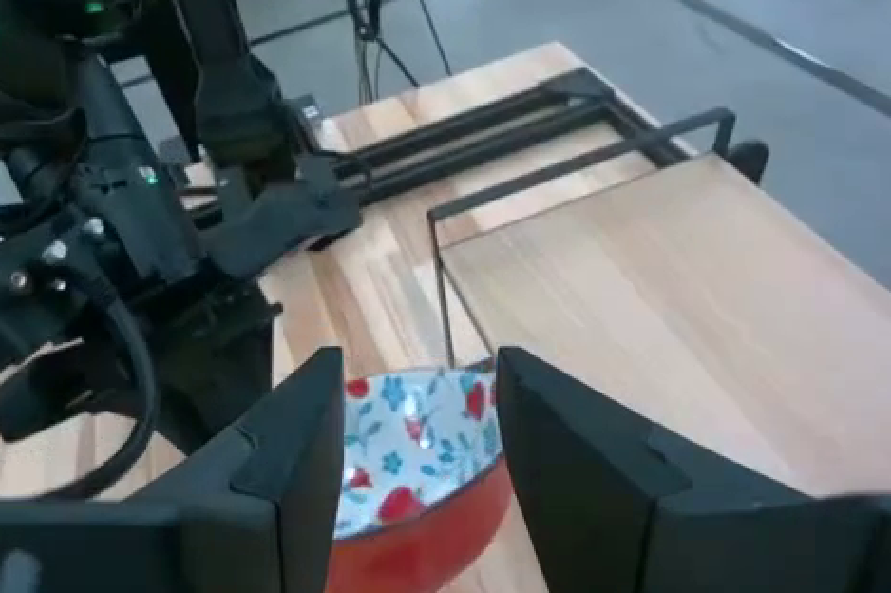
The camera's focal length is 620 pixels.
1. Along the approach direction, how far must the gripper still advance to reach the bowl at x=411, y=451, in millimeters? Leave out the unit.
125
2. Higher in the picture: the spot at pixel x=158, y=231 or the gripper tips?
the spot at pixel x=158, y=231
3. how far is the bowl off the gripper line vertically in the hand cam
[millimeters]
down 114
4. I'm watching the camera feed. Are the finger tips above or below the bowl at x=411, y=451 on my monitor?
above
